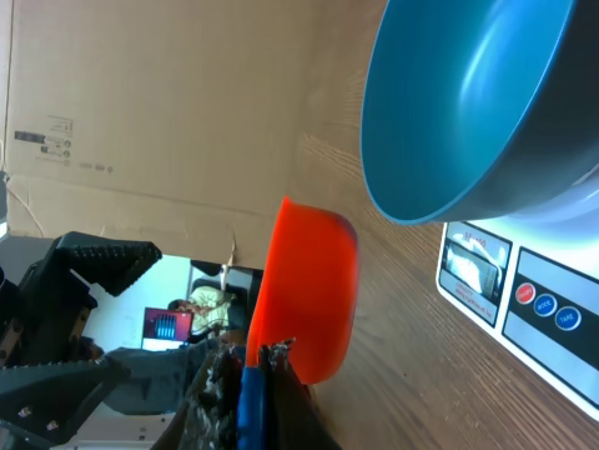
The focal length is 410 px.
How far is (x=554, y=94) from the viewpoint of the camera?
134mm

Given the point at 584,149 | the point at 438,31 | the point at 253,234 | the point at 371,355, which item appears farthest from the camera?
the point at 253,234

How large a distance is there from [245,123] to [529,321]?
828 millimetres

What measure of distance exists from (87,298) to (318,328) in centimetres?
26.3

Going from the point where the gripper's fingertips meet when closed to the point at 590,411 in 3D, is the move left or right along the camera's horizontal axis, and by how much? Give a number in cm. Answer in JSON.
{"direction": "right", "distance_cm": 14.2}

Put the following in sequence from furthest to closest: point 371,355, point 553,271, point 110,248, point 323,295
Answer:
point 371,355
point 110,248
point 553,271
point 323,295

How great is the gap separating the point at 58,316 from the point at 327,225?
0.839 feet

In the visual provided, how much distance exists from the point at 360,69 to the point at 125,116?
56.1cm

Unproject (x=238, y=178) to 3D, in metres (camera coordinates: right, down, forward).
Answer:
(-0.155, -0.118, 1.015)

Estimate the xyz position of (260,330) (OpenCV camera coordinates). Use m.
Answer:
(-0.011, 0.030, 0.114)

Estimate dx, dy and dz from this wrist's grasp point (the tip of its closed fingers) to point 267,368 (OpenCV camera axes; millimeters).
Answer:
(3, -6, -13)

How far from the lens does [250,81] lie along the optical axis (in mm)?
926

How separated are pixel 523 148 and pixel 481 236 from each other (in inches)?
5.54

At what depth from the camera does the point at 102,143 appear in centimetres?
90.6

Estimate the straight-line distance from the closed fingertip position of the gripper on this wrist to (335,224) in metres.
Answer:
0.056

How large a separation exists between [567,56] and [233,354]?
129 millimetres

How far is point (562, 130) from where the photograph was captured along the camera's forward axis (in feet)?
0.476

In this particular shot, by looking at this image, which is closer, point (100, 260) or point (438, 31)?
point (438, 31)

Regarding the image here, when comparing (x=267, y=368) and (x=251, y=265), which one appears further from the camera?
(x=251, y=265)

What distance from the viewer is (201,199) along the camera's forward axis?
3.331 ft

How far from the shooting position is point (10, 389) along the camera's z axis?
0.211 metres

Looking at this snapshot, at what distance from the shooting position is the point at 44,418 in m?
0.228

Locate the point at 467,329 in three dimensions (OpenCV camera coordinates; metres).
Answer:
(0.121, 0.076, 0.308)

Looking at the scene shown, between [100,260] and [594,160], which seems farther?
[100,260]

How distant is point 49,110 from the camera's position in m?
0.851

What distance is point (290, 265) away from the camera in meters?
0.121

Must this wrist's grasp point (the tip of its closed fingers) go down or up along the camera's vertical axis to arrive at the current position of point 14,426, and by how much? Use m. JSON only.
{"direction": "down", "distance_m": 0.086}
